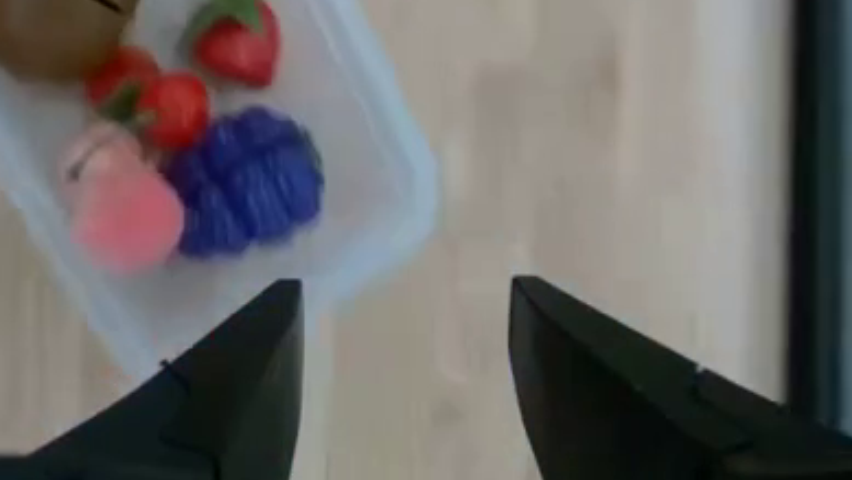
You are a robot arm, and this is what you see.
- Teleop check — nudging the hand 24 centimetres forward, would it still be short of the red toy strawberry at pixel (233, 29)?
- no
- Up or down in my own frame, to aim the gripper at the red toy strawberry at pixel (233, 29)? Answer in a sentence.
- For pointing at the red toy strawberry at pixel (233, 29), the required vertical shift in the gripper's frame is up.
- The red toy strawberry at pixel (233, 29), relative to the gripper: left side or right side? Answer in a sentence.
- To line up with the red toy strawberry at pixel (233, 29), the gripper must shift left.
